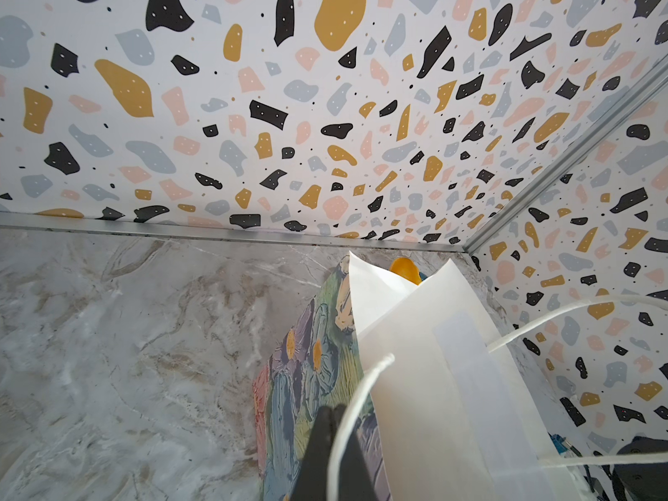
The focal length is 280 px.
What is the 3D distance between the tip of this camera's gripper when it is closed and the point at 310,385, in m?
0.107

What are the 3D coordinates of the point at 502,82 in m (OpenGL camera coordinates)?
(0.276, 0.257, -0.476)

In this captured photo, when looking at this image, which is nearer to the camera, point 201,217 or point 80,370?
point 80,370

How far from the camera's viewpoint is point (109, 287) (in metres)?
0.361

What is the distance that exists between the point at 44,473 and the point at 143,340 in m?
0.133

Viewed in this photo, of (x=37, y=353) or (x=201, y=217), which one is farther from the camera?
(x=201, y=217)

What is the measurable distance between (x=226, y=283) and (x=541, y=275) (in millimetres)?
749

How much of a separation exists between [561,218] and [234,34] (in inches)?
30.24

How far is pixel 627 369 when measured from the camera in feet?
1.908

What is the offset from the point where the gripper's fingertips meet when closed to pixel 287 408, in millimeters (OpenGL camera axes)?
(-38, -72, -144)

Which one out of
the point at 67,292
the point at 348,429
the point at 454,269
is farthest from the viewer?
the point at 67,292

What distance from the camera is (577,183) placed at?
0.664 metres

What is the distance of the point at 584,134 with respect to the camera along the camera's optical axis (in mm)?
635

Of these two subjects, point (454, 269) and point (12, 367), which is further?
point (12, 367)

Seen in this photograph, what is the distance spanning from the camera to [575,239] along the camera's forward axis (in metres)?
0.664

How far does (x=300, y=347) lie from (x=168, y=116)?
322mm

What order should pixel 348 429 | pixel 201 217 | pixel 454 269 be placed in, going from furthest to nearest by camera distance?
pixel 201 217
pixel 454 269
pixel 348 429

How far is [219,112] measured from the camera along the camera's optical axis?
1.225ft

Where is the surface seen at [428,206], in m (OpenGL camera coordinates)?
(0.225, 0.094, -0.674)

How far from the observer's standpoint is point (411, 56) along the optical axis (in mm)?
399

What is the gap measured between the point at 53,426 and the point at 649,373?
95.4cm

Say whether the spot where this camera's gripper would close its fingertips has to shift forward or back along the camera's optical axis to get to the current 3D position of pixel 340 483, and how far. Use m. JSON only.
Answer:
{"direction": "back", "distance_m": 0.030}

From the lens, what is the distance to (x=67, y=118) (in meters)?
0.324

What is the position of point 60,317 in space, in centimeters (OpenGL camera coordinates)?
(-31.8, -7.3, -32.0)

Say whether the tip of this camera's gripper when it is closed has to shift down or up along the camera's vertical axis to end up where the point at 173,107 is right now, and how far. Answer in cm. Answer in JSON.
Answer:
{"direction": "up", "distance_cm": 21.9}

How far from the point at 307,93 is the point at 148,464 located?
447 mm

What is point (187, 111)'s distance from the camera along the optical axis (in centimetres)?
36.0
